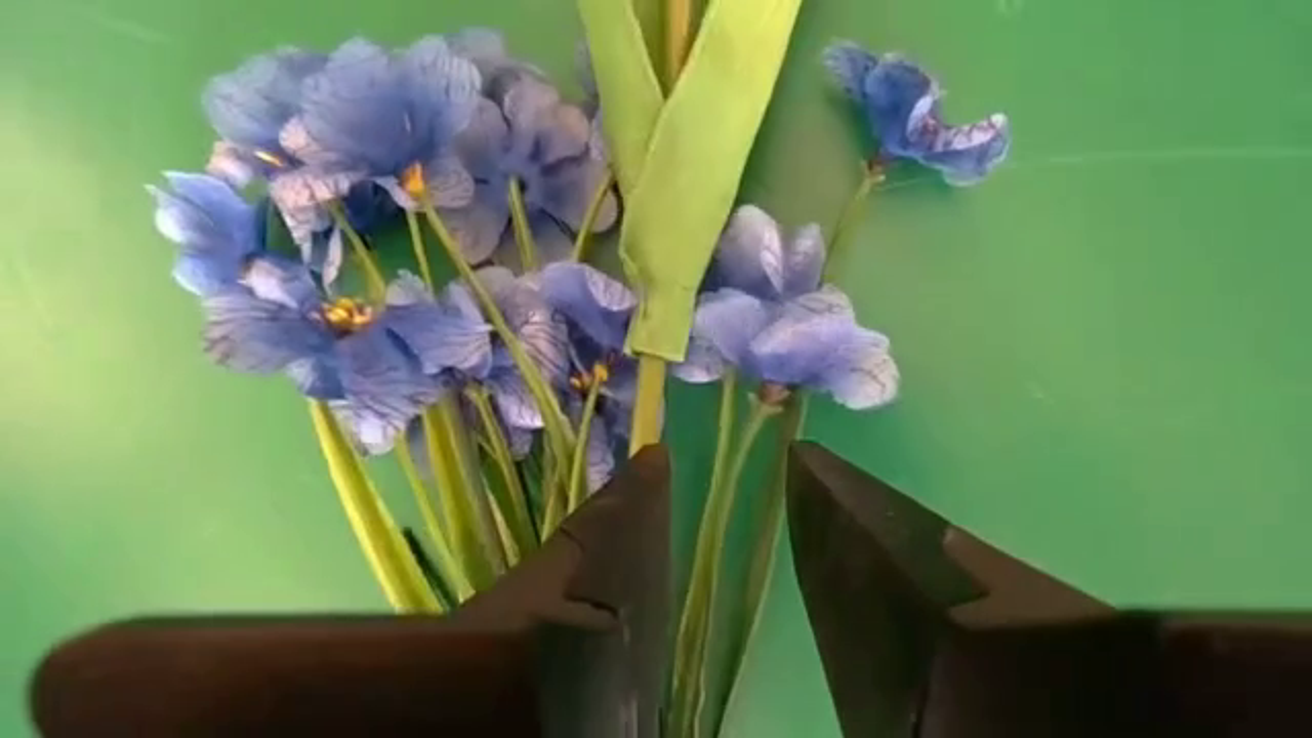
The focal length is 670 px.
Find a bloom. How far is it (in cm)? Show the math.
Pixel: (886, 83)
Edge pixels: (829, 69), (996, 166)
Apparent span = sqrt((996 - 829)**2 + (166 - 69)**2) = 193 px
Real span ~ 3.6 cm
Distance = focal length * real span / apparent span = 670 * 3.6 / 193 = 12.5 cm
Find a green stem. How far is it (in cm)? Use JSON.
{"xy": [517, 193], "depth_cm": 12.3}
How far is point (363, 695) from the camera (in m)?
0.035
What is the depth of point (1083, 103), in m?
0.122
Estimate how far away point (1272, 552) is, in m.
0.118
